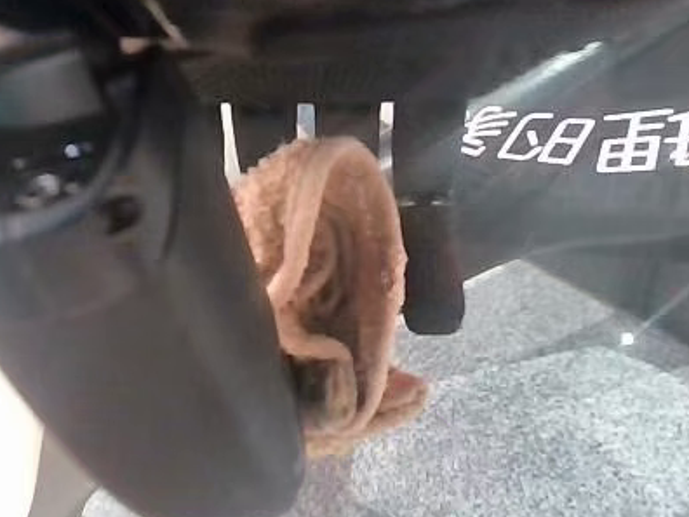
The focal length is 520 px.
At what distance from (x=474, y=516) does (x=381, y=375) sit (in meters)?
0.419

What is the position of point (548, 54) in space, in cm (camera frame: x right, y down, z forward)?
(2.4, -2.4, 6.4)

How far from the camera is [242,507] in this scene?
0.085 metres

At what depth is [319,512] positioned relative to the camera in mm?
526

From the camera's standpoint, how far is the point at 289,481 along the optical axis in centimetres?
9.0

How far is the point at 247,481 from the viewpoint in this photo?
83 millimetres

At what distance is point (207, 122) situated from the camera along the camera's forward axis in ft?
0.200

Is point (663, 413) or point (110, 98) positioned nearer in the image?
point (110, 98)

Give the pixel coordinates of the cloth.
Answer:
[324, 284]

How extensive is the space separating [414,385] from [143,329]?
2.73 inches

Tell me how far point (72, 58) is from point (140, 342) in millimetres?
32

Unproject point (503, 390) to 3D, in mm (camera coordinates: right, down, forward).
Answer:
(146, 123, 506)

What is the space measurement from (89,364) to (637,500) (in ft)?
1.516

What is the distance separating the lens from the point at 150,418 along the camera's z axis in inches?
2.68

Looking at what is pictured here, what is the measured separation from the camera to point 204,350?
2.56 inches

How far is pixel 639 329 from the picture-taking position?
1.587ft

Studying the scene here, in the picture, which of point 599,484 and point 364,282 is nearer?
point 364,282

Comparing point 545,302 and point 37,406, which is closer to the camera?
point 37,406
